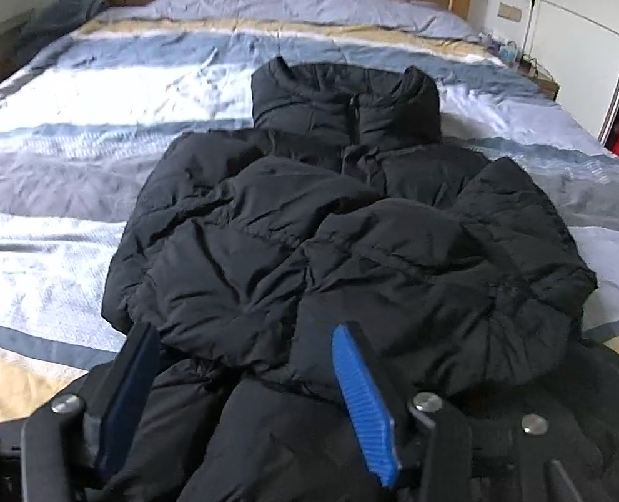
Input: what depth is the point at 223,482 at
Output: 182 mm
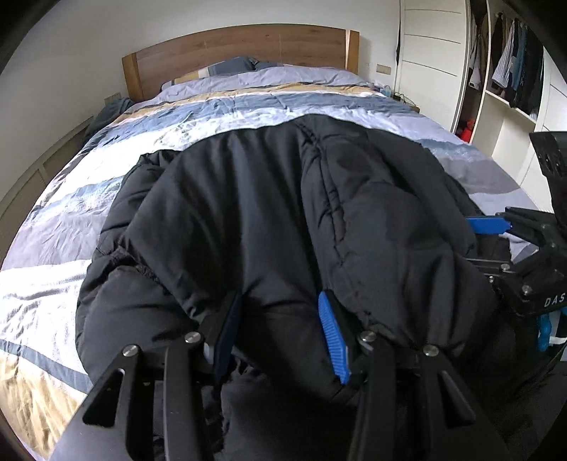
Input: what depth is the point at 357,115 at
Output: 624 mm
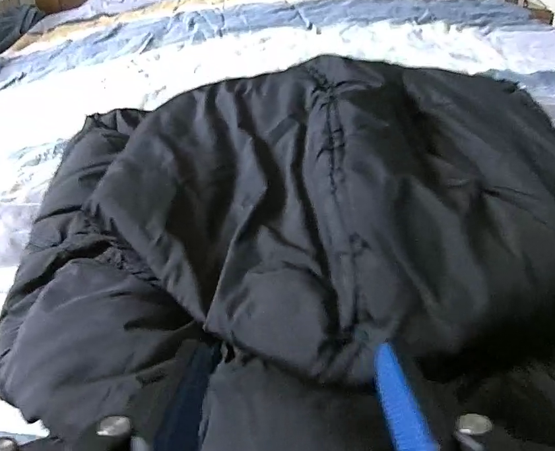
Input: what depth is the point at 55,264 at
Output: 229 mm
